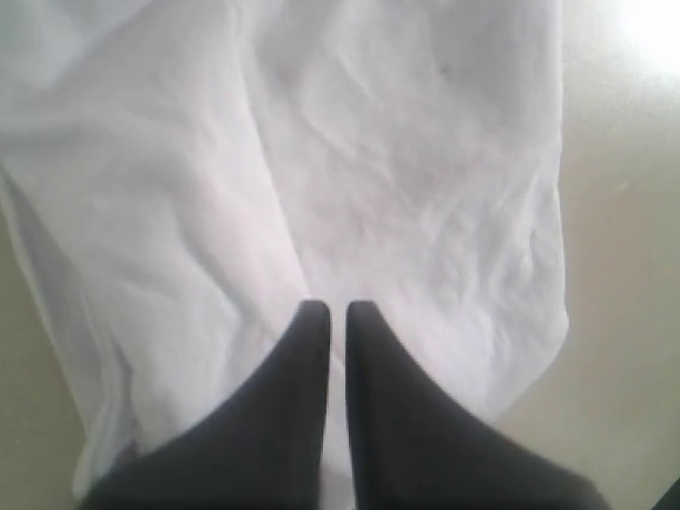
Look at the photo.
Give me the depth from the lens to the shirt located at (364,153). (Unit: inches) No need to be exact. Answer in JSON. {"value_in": 8}
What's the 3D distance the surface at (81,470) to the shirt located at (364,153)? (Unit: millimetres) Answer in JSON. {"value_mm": 132}
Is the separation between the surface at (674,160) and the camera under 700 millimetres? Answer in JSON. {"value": true}
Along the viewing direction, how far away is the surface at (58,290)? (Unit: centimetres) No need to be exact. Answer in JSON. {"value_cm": 16}
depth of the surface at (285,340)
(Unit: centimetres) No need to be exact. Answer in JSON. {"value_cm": 10}
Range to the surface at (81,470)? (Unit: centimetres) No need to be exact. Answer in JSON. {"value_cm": 17}
